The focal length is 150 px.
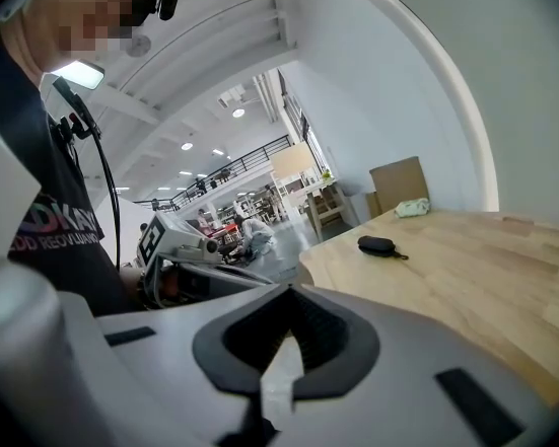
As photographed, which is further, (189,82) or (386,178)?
(189,82)

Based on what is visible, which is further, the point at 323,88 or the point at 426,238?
the point at 323,88

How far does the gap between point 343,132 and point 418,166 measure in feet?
3.241

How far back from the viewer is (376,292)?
354 mm

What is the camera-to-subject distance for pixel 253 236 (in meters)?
2.682

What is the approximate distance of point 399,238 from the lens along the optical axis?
0.515m

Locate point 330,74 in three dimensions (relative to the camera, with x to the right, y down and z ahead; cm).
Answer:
(43.3, -130.8, 94.5)

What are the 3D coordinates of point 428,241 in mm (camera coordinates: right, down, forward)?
(508, 75, 394)

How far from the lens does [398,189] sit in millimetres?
924

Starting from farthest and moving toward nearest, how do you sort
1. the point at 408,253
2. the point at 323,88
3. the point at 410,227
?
the point at 323,88
the point at 410,227
the point at 408,253

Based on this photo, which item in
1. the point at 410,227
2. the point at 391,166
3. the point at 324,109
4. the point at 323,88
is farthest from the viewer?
the point at 324,109

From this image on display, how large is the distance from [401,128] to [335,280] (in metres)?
0.905

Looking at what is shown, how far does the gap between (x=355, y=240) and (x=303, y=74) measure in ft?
6.847

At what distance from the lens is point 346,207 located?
5.232 feet

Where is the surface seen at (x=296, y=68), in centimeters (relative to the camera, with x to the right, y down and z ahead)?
(20.3, -208.9, 146.8)

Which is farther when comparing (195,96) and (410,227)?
(195,96)

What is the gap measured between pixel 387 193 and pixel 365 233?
0.667 m

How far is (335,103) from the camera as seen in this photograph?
1.192 meters

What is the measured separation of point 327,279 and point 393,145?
946mm

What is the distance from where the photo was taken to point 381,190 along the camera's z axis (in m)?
1.149

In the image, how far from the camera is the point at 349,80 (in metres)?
0.786

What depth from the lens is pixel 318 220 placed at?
66.94 inches

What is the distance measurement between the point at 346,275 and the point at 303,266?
26.4cm
